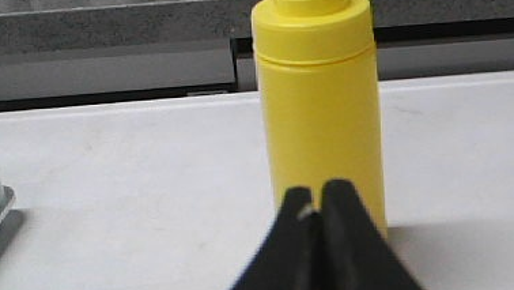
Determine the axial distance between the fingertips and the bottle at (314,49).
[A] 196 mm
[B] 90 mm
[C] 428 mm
A
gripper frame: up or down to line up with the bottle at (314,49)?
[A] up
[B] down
B
